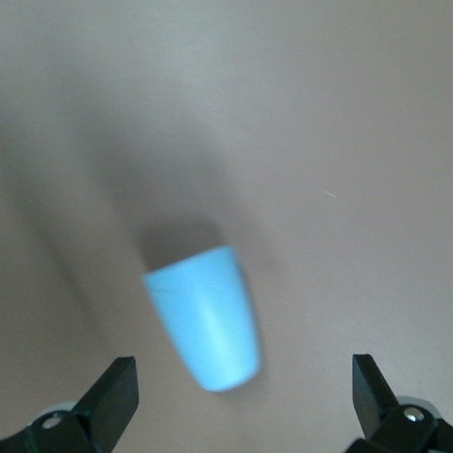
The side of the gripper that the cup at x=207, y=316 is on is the left.
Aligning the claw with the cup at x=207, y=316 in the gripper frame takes 3.8 cm left and 2.5 cm down.
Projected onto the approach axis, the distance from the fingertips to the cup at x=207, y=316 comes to 12.5 cm.
